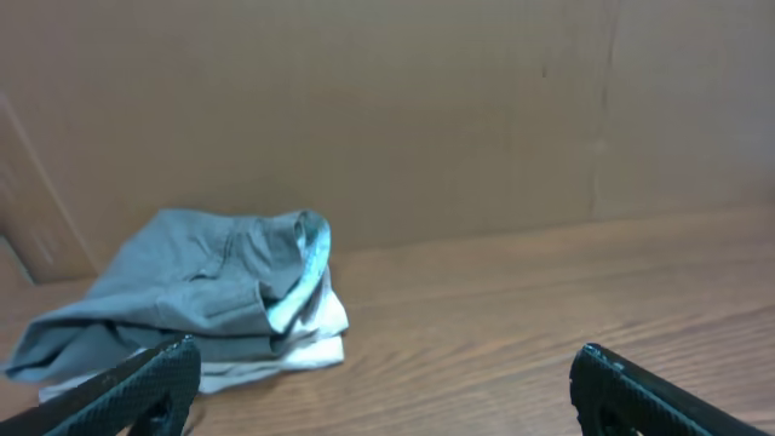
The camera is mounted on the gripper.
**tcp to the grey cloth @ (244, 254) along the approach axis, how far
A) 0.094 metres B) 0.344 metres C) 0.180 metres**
B

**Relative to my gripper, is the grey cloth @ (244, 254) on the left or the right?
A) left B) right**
A

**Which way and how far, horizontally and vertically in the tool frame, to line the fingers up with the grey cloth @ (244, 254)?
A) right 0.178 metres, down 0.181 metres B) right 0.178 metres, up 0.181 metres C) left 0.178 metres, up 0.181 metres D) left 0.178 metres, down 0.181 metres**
D

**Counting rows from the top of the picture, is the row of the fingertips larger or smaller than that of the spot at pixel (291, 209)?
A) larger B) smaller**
A

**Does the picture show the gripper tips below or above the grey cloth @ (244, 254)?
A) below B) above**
A

